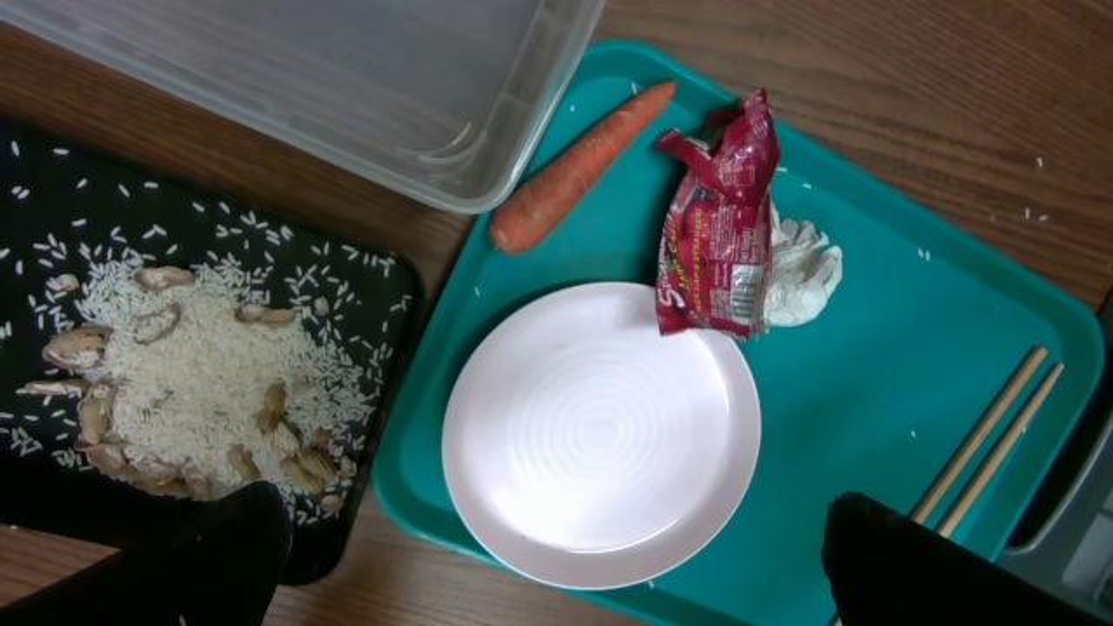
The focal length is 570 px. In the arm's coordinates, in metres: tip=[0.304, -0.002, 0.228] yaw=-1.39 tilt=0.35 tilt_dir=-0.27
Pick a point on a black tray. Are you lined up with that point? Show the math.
Black tray: pixel (63, 501)
Where the gripper would land: (492, 314)
Offset right in the image ~ -0.231 m
Offset up in the image ~ -0.099 m
Image right, in the arm's axes = (cos(yaw), sin(yaw)) = (cos(-1.39), sin(-1.39)) = (0.180, -0.984)
Image up, in the arm's axes = (-sin(yaw), cos(yaw)) = (0.984, 0.180)
Move = offset right * image right + offset up * image up = -0.231 * (0.180, -0.984) + (-0.099) * (0.984, 0.180) = (-0.139, 0.209) m
New position = tip + move = (0.304, -0.002) + (-0.139, 0.209) = (0.165, 0.207) m
Length of the move = sqrt((-0.139)**2 + 0.209**2) = 0.251 m
Lined up (within 0.02 m)? 0.251 >= 0.02, so no
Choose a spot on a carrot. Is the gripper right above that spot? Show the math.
Carrot: pixel (543, 200)
Where the gripper would land: (492, 314)
Offset right in the image ~ 0.026 m
Offset up in the image ~ 0.063 m
Image right, in the arm's axes = (cos(yaw), sin(yaw)) = (cos(-1.39), sin(-1.39)) = (0.180, -0.984)
Image up, in the arm's axes = (-sin(yaw), cos(yaw)) = (0.984, 0.180)
Move = offset right * image right + offset up * image up = 0.026 * (0.180, -0.984) + 0.063 * (0.984, 0.180) = (0.067, -0.014) m
New position = tip + move = (0.304, -0.002) + (0.067, -0.014) = (0.371, -0.016) m
Length of the move = sqrt(0.067**2 + (-0.014)**2) = 0.068 m
Lined up (within 0.02 m)? 0.068 >= 0.02, so no
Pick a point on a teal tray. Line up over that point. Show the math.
Teal tray: pixel (882, 376)
Where the gripper would land: (492, 314)
Offset right in the image ~ 0.255 m
Offset up in the image ~ -0.044 m
Image right, in the arm's axes = (cos(yaw), sin(yaw)) = (cos(-1.39), sin(-1.39)) = (0.180, -0.984)
Image up, in the arm's axes = (-sin(yaw), cos(yaw)) = (0.984, 0.180)
Move = offset right * image right + offset up * image up = 0.255 * (0.180, -0.984) + (-0.044) * (0.984, 0.180) = (0.003, -0.259) m
New position = tip + move = (0.304, -0.002) + (0.003, -0.259) = (0.307, -0.261) m
Length of the move = sqrt(0.003**2 + (-0.259)**2) = 0.259 m
Lined up to begin with (within 0.02 m)? 0.259 >= 0.02, so no
